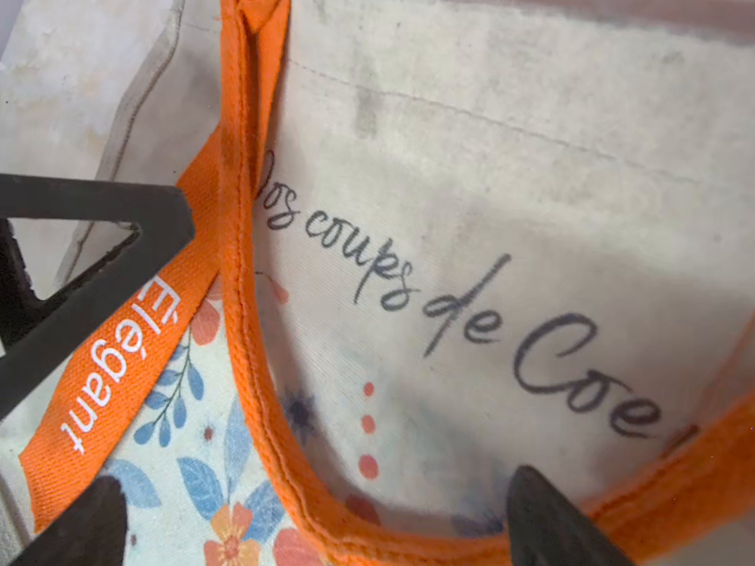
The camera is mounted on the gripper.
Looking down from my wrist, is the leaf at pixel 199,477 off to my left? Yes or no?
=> yes
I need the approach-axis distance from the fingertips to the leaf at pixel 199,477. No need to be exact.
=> roughly 0.06 meters
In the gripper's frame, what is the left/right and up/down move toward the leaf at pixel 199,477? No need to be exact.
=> 0.04 meters left and 0.07 meters down
